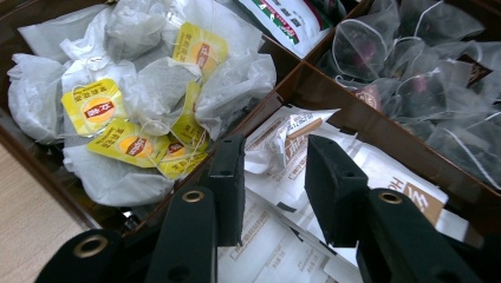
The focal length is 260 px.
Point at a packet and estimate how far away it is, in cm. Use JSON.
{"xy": [122, 144], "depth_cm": 12.4}
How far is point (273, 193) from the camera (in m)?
0.131
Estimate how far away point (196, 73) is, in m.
0.144
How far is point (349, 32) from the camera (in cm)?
15.0
